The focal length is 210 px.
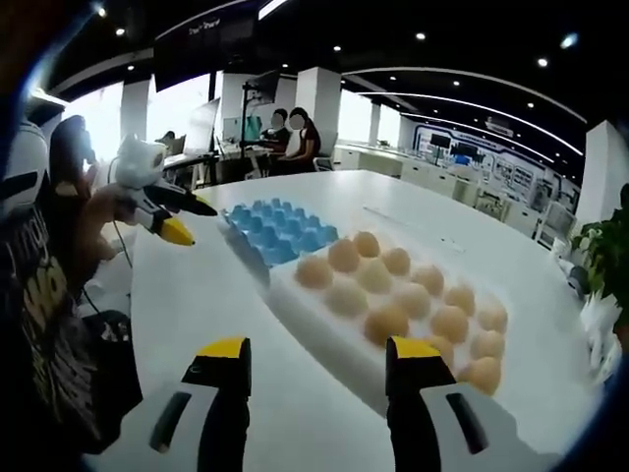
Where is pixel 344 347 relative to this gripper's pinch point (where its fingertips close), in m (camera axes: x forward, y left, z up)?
(0.037, -0.012, -0.036)

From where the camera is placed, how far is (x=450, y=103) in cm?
397.0

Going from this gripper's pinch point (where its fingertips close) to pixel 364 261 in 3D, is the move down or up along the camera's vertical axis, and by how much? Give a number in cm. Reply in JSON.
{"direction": "up", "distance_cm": 3.3}

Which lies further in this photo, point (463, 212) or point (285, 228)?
point (463, 212)

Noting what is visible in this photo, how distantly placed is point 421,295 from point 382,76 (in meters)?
5.493

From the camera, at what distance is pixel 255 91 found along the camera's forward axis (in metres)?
1.519

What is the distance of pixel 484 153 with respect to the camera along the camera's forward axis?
4.270m

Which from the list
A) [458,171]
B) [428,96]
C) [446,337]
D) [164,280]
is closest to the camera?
[446,337]

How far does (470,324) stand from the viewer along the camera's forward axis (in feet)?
0.561

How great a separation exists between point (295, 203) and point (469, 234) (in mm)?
504

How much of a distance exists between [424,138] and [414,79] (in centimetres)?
277.5

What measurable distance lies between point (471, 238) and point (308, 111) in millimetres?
4340

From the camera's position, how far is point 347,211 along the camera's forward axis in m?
0.520

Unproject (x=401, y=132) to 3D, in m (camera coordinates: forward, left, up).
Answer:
(5.725, -2.723, 3.620)

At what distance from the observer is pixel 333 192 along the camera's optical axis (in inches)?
26.58

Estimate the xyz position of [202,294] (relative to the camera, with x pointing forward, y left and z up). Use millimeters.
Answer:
(226, 145, -65)

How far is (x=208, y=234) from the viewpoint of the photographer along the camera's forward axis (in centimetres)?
36.1

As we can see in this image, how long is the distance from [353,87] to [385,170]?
3404mm

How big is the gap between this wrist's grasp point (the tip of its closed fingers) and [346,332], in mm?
53

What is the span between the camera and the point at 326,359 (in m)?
0.172

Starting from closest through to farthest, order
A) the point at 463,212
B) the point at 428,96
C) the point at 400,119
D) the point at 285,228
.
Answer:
the point at 285,228 → the point at 463,212 → the point at 428,96 → the point at 400,119

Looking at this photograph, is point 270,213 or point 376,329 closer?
point 376,329

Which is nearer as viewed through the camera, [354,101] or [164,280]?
[164,280]

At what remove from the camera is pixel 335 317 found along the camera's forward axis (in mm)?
187

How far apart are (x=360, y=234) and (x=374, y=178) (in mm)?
807

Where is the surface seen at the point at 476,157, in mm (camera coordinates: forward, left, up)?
(3818, -4011, 2159)

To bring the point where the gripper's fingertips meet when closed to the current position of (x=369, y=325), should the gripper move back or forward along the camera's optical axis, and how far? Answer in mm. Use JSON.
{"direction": "forward", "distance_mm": 45}
